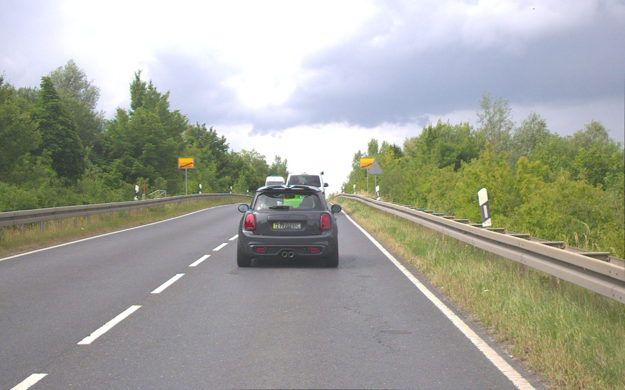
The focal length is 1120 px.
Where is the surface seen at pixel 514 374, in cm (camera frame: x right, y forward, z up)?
(160, 874, -143)

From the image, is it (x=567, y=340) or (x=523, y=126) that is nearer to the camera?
(x=567, y=340)

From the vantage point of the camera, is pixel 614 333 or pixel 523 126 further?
pixel 523 126

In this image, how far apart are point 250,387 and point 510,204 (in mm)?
21316

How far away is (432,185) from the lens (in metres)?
44.8

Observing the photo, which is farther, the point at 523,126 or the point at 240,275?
the point at 523,126

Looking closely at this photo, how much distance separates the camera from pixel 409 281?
54.7 feet

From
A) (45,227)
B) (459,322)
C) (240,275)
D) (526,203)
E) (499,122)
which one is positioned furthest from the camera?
(499,122)

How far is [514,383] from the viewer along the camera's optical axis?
828 centimetres

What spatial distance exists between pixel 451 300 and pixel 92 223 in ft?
68.3

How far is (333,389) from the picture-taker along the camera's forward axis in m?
8.09

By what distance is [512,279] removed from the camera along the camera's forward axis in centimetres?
1432

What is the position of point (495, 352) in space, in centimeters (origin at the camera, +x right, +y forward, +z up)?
(163, 979, -141)

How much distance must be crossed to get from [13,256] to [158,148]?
51.7 metres

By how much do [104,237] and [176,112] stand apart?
4700cm

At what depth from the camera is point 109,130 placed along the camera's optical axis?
259 feet

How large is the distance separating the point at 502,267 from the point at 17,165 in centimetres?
2887

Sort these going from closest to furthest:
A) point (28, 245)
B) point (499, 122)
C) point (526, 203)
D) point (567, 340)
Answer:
1. point (567, 340)
2. point (28, 245)
3. point (526, 203)
4. point (499, 122)

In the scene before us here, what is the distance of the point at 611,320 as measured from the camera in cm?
997

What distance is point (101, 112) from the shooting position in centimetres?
7621

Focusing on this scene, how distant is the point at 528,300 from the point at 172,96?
2545 inches

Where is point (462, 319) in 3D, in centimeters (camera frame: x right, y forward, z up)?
(164, 1199, -138)

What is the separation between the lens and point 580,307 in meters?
11.2
